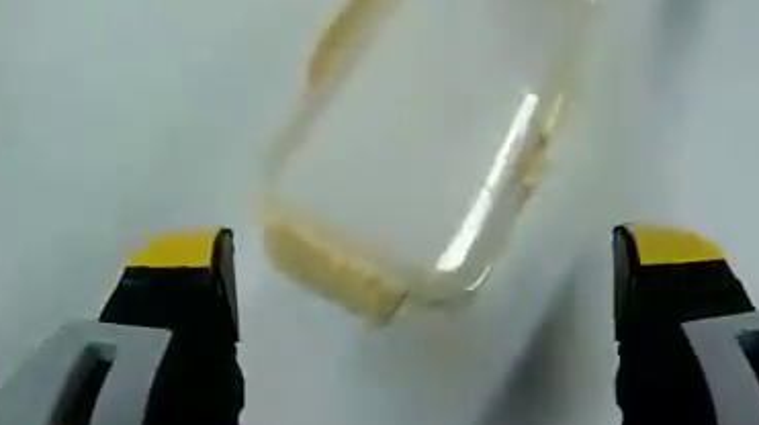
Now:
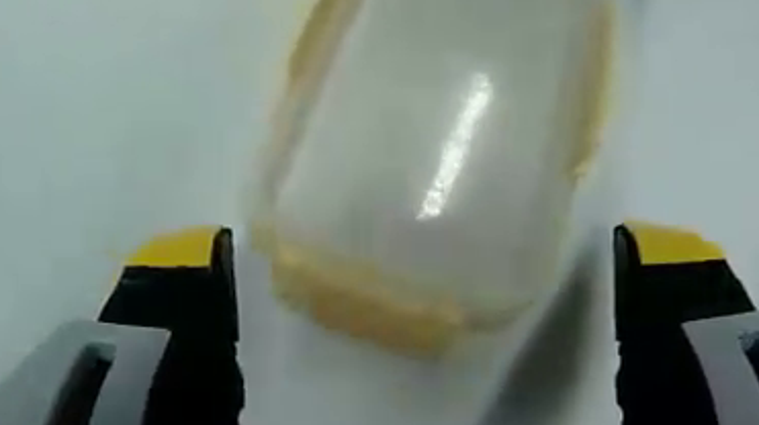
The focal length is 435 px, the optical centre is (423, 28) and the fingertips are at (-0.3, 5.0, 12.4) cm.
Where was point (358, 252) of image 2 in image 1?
[335, 222]
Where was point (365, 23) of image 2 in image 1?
[377, 55]
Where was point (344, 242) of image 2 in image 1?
[327, 214]
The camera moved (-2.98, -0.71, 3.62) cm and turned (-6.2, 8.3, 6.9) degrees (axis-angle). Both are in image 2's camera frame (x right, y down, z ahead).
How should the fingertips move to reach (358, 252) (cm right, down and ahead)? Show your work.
Match in image 1: (335, 222)
Lens distortion: large, but it has little effect on this depth
With the camera's turn undone = (335, 222) rotated by (6.2, -8.3, -6.9) degrees = (294, 187)
Parallax in y = 187 - 252 = -65 px
Pixels from centre = 187 - 28 = 159 px
Depth = (focal length * move down - pixels from centre * move ahead) / parallax = (435 * (-0.71) - 159 * 3.62) / (-65) = (-308.85 - 575.58) / (-65) = -884.43 / (-65) = 13.6 cm
Right of the camera: about -2.3 cm
Down from the camera: about 7.8 cm
From the fingertips = (right, down, depth) - fingertips = (-2.3, 7.8, 13.6) - (-0.3, 5.0, 12.4) = (-2.0, 2.8, 1.2) cm
Between the fingers? no
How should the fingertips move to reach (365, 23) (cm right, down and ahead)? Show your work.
Match in image 1: (377, 55)
Lens distortion: small
With the camera's turn undone = (377, 55) rotated by (6.2, -8.3, -6.9) degrees = (313, 17)
Parallax in x = 313 - 365 = -52 px
Pixels from centre = 313 - 423 = -110 px
Depth = (focal length * move right - pixels from centre * move ahead) / parallax = (435 * (-2.98) - (-110) * 3.62) / (-52) = (-1296.3 - (-398.2)) / (-52) = -898.1 / (-52) = 17.3 cm
Right of the camera = (x - centre x) * depth / focal length = (365 - 423) * 17.3 / 435 = -2.3 cm
Down from the camera = (y - centre y) * depth / focal length = (23 - 28) * 17.3 / 435 = -0.2 cm
From the fingertips = (right, down, depth) - fingertips = (-2.3, -0.2, 17.3) - (-0.3, 5.0, 12.4) = (-2.0, -5.2, 4.9) cm
Between the fingers? no
